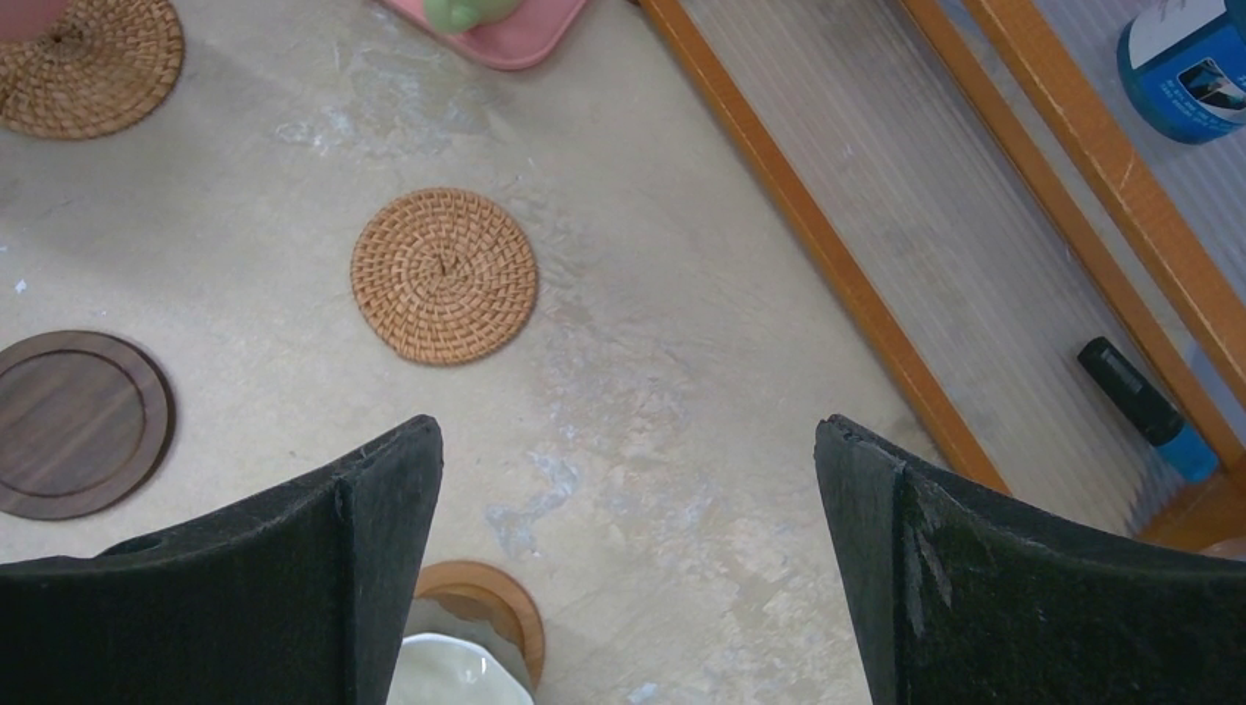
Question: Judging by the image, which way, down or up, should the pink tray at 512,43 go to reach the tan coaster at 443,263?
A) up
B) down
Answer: B

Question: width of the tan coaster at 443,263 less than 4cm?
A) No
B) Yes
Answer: A

